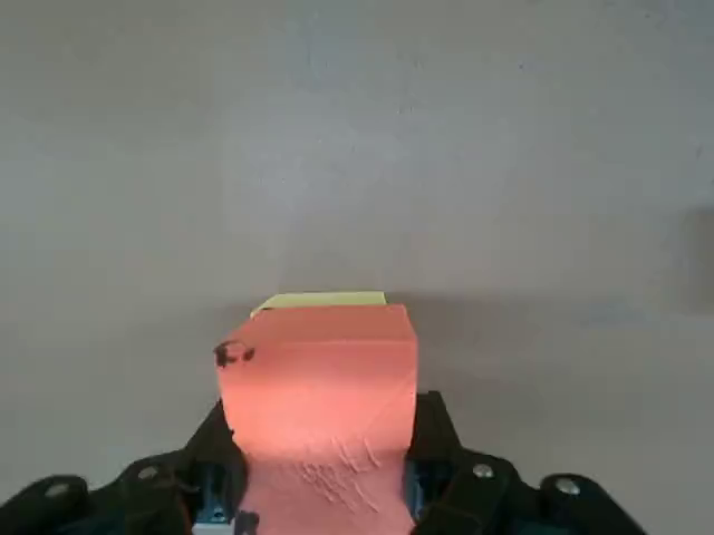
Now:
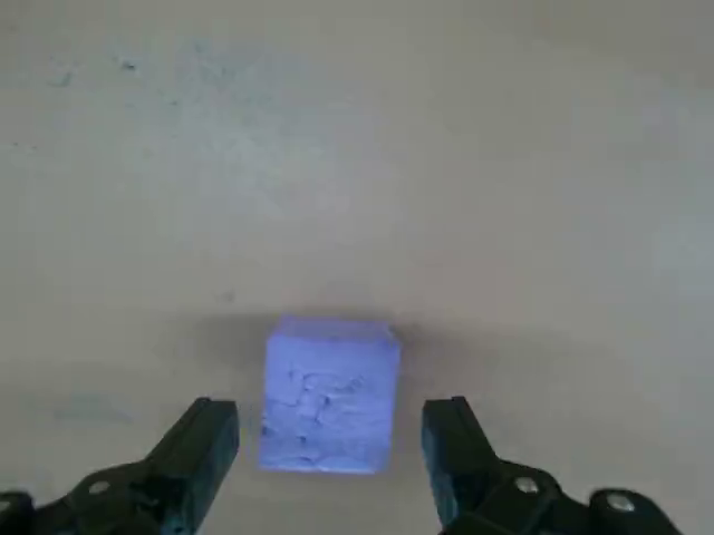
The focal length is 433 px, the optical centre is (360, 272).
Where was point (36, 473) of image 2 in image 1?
[567, 381]
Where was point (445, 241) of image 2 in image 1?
out of view
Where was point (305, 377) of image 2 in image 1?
out of view
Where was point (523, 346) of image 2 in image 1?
out of view
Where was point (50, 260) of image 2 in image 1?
[553, 178]
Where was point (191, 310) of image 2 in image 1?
[691, 201]
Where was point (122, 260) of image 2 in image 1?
[619, 165]
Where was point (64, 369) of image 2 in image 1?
[579, 281]
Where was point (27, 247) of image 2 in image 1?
[530, 171]
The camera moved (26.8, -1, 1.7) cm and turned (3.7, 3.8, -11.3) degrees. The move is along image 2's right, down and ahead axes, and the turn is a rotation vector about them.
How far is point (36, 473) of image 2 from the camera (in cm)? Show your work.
Match in image 1: (567, 381)
Lens distortion: small
Corrected for the turn = (567, 381) rotated by (-3.7, -3.8, 11.3) degrees = (509, 443)
Disparity in x = 509 - 36 = 473 px
Pixels from centre = 509 - 360 = 149 px
Depth = (focal length * move right - pixels from centre * move ahead) / disparity = (433 * 26.8 - 149 * 1.7) / 473 = (11604.4 - 253.3) / 473 = 11351.1 / 473 = 24.0 cm
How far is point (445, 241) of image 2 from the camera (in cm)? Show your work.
Match in image 1: out of view, so can't triangulate
Estimated depth ≈ 24.6 cm
